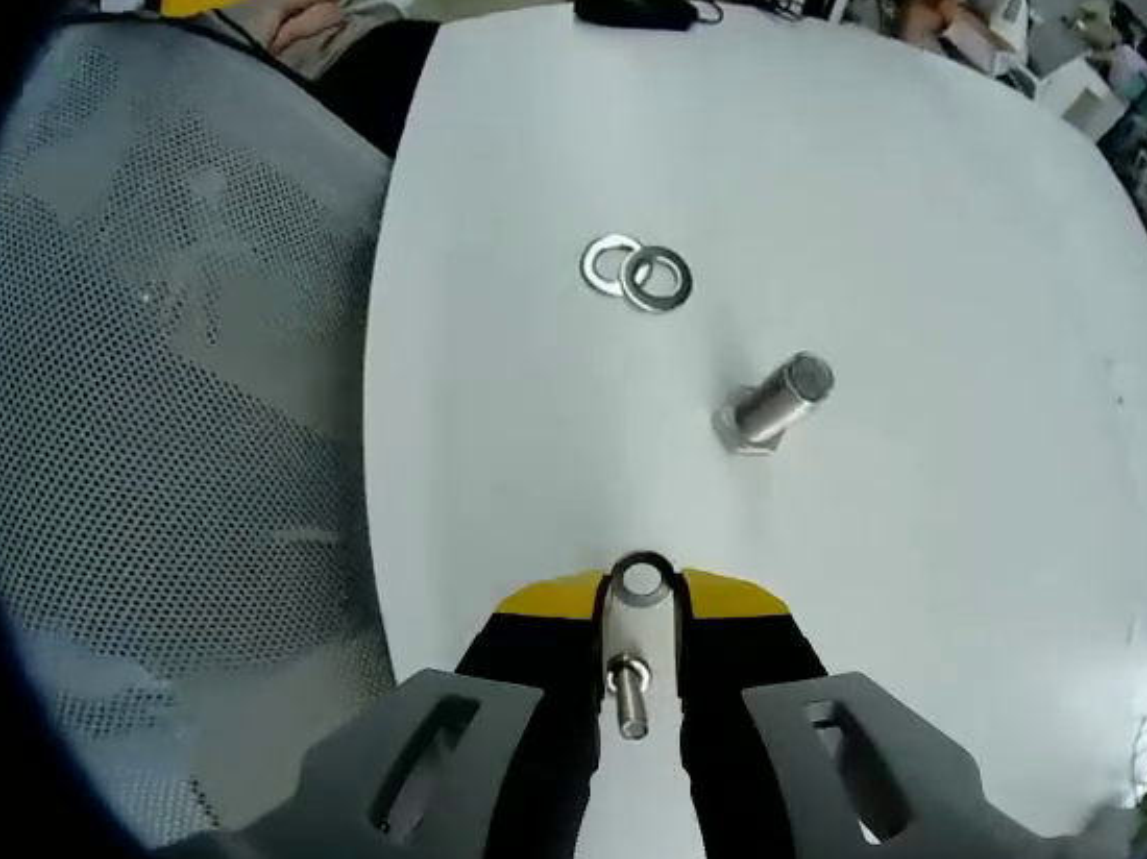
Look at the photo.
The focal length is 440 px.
How wide must the gripper open to fit around the washer at pixel (653,255)? Use meters.
0.038

Please tell me the depth of the washer at pixel (653,255) as seen from the camera. Use meters.
0.225

